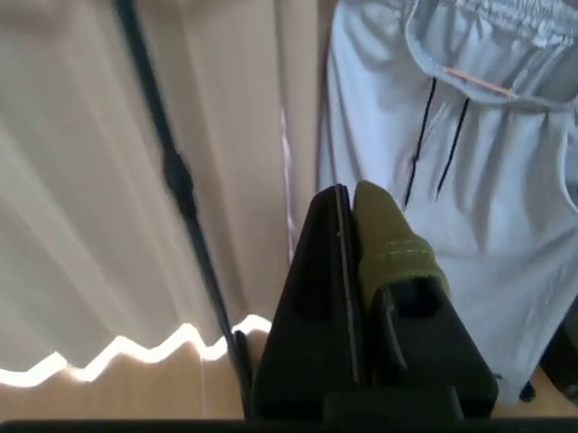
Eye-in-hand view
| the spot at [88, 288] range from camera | 93.5 cm |
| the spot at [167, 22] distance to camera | 54.9 cm |
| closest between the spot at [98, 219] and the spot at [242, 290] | the spot at [98, 219] |
